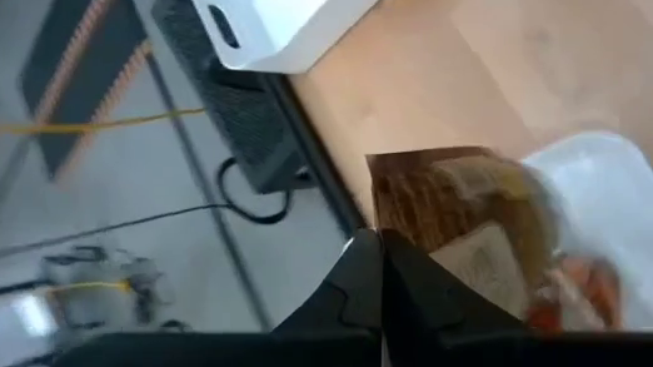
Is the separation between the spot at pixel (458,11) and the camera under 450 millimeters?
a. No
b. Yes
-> b
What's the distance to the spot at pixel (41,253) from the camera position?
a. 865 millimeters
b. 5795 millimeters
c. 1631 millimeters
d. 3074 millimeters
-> d
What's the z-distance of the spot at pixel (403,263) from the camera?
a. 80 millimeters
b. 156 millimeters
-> a
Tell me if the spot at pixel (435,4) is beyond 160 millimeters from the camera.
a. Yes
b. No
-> a
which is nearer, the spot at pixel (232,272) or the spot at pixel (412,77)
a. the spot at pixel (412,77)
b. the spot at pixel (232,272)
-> a
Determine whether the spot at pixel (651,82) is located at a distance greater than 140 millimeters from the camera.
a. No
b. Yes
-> b
